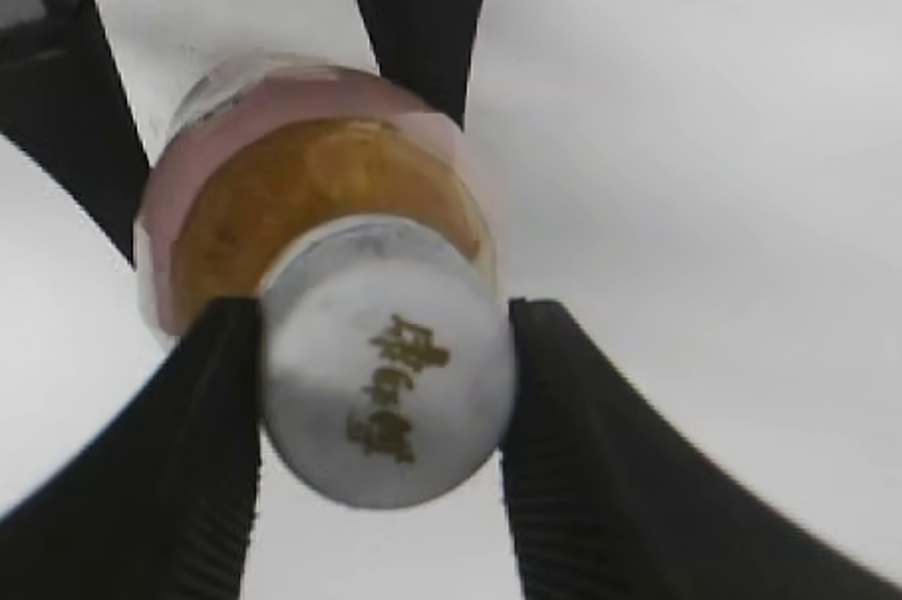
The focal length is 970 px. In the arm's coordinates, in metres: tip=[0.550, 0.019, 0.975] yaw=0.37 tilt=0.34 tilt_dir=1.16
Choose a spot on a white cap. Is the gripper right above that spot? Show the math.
White cap: pixel (386, 400)
Going straight down, the gripper lands at: (386, 376)
Offset right in the picture ≈ -0.002 m
Offset up in the picture ≈ 0.001 m
Picture right, in the arm's axes = (cos(yaw), sin(yaw)) = (cos(0.37), sin(0.37)) = (0.932, 0.362)
Picture up, in the arm's axes = (-sin(yaw), cos(yaw)) = (-0.362, 0.932)
Move = offset right × picture right + offset up × picture up = -0.002 × (0.932, 0.362) + 0.001 × (-0.362, 0.932) = (-0.002, 0.000) m
Goal = tip + move = (0.550, 0.019) + (-0.002, 0.000) = (0.548, 0.019) m
Length of the move = √((-0.002)² + 0.000²) = 0.002 m
Lined up (within 0.02 m)? 0.002 < 0.02, so yes
